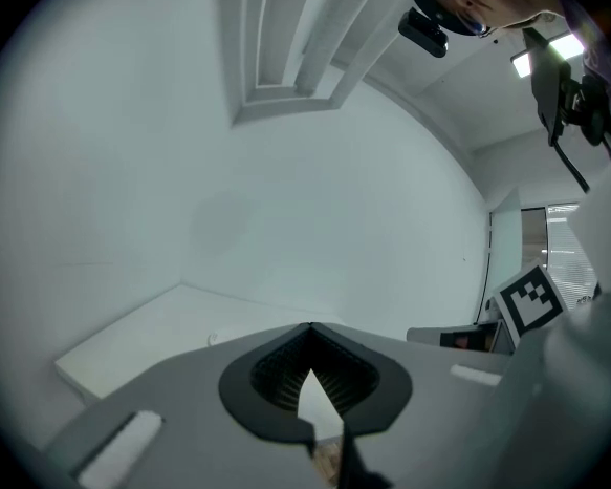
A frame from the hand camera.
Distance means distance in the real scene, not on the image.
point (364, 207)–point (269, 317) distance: 740 mm
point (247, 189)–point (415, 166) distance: 1219 mm
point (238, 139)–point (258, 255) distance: 589 mm
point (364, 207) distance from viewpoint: 853 mm
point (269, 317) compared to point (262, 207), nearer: point (269, 317)
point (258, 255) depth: 702 mm
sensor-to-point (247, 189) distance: 696 mm
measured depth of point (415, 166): 1010 mm
